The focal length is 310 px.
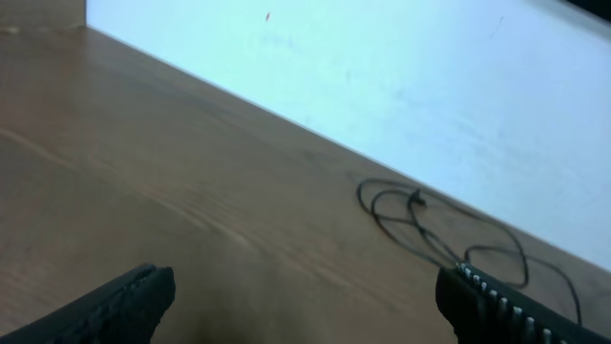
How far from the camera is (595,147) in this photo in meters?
0.557

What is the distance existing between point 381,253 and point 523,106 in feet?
1.255

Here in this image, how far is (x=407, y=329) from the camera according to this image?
34.7 centimetres

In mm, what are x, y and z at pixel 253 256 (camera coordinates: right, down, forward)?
(-60, 93, 344)

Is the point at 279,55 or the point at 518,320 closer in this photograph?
the point at 518,320

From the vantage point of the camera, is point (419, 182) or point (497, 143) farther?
point (419, 182)

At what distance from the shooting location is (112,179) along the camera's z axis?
13.89 inches

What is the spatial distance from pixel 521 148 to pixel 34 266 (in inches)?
28.38

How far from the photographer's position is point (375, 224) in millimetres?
481

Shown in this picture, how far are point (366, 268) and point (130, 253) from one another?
269 millimetres

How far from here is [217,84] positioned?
63.9 cm

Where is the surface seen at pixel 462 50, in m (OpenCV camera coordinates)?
(0.264, -0.208, 0.525)

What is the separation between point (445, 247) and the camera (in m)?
0.503

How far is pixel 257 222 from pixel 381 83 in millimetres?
356

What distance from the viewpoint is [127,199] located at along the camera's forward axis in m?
0.340

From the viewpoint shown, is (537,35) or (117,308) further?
(537,35)

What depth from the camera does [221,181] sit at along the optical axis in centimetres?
42.3

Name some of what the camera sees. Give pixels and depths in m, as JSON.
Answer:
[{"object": "white wall", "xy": [382, 76], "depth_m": 0.571}]
